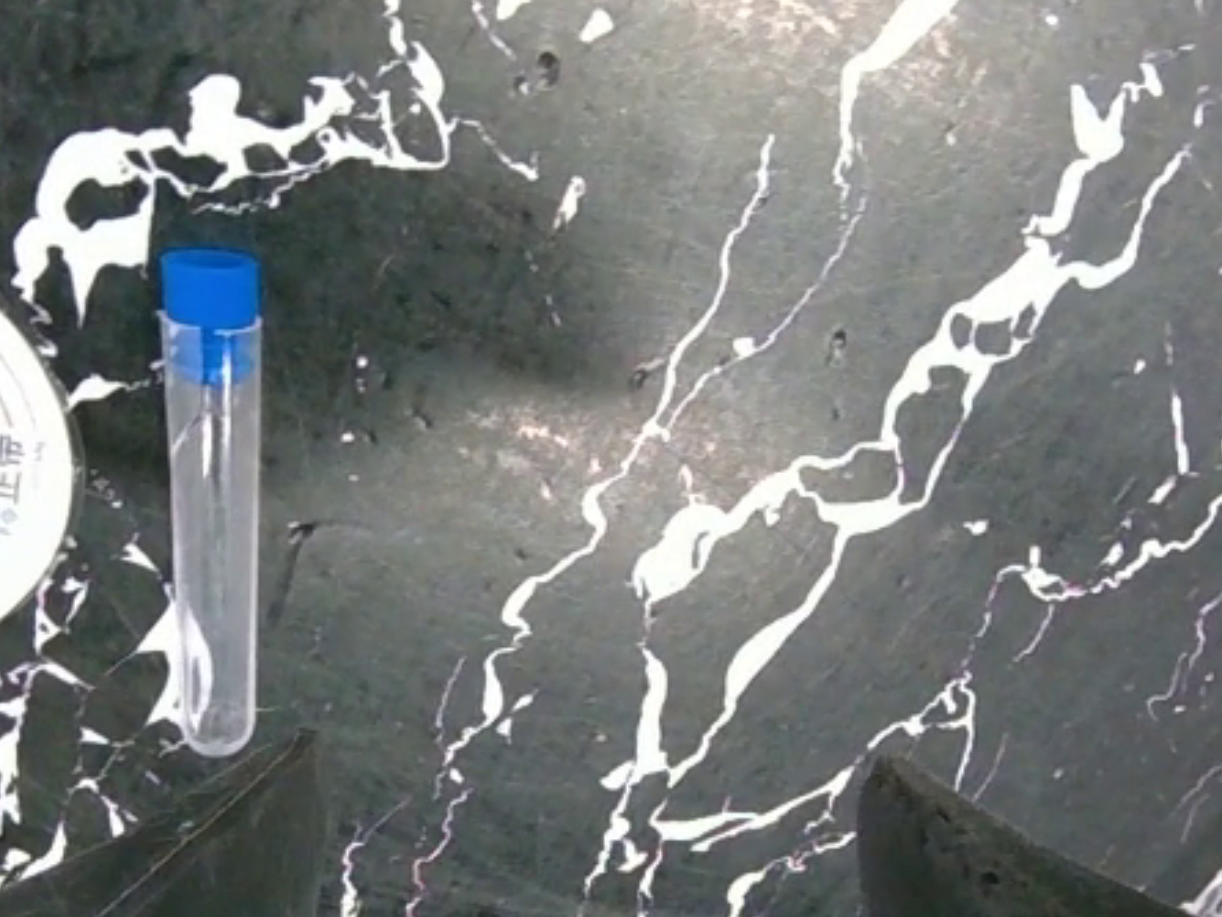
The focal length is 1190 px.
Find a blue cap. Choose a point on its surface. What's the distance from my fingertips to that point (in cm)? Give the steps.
Where the fingertips would meet: pixel (583, 768), depth ≈ 14.9 cm
Blue cap: pixel (207, 273), depth ≈ 15.9 cm
Ahead = object depth - fingertip depth = 15.9 - 14.9 = 1.0 cm
Right of the fingertips ≈ -5.1 cm
Down from the fingertips ≈ -6.5 cm
Total distance = √(ahead² + right² + down²) = √(1.0² + (-5.1)² + (-6.5)²) = 8.3 cm
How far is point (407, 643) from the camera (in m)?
0.209
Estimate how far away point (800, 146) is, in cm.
17.8
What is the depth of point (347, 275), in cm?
17.5
